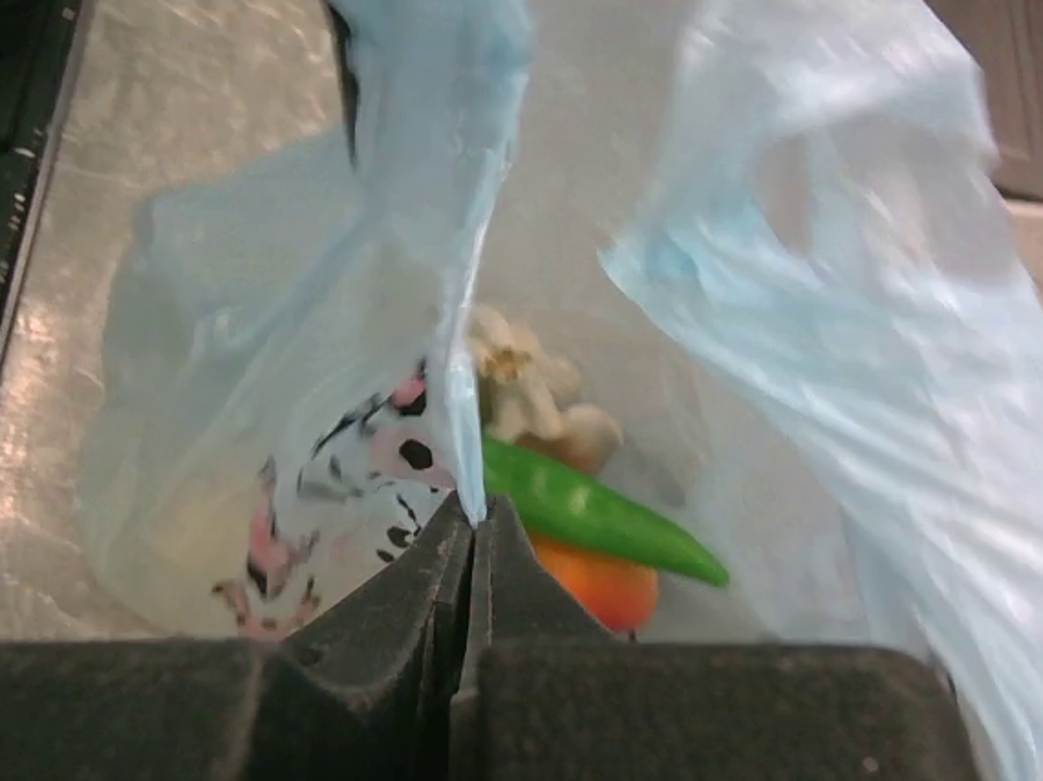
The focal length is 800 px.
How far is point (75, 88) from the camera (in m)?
0.414
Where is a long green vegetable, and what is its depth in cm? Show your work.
Pixel: (571, 509)
Opposite edges: (588, 548), (614, 491)
Apparent size = √((614 − 588)² + (548 − 491)²) = 63 px
True size ≈ 2.7 cm
Distance from the camera = focal length × true size ÷ apparent size = 800 × 2.7 ÷ 63 = 34.3 cm
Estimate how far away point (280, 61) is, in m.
0.453
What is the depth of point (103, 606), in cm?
35.5
